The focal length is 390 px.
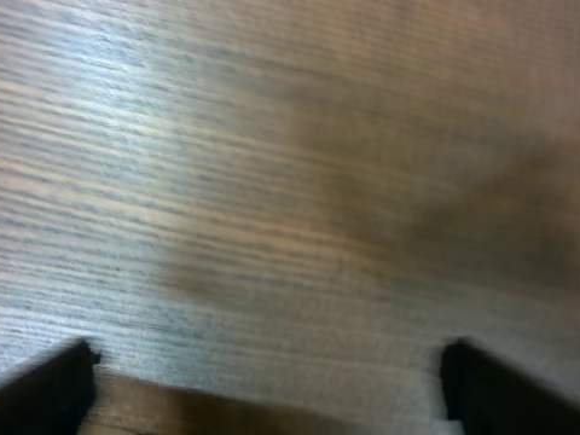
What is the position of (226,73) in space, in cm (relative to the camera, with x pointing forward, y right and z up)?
(10.9, -1.8, 4.0)

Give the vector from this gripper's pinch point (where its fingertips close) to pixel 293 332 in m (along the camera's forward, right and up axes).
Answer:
(0.030, 0.005, -0.003)

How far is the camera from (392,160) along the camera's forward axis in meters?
0.116

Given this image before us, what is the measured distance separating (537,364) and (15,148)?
17.7 centimetres

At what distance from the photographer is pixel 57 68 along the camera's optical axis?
0.350ft

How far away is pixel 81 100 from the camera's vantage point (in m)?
0.109

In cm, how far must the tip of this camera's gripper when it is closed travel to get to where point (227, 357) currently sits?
3.6

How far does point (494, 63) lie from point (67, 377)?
132mm

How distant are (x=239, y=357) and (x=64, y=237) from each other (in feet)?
0.216

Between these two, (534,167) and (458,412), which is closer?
(458,412)

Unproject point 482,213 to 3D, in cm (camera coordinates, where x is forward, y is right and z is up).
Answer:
(12.0, 5.8, 0.1)

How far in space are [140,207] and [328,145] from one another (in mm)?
58

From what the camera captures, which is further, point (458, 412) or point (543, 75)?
point (543, 75)

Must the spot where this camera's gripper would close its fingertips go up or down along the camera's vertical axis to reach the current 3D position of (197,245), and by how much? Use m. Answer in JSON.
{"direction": "up", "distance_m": 0.025}

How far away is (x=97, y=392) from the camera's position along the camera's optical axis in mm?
91

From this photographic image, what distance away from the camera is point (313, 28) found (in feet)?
0.354

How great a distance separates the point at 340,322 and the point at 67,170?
9.5cm

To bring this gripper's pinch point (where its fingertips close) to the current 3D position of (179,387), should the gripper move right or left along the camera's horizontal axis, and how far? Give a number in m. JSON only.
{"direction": "left", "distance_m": 0.032}

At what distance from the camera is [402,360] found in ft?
0.422

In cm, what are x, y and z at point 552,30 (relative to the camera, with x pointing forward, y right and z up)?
(11.1, 7.3, 5.2)

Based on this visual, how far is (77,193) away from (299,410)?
98mm

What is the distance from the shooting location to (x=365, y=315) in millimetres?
125

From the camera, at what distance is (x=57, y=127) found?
11.0cm

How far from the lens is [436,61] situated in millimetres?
111
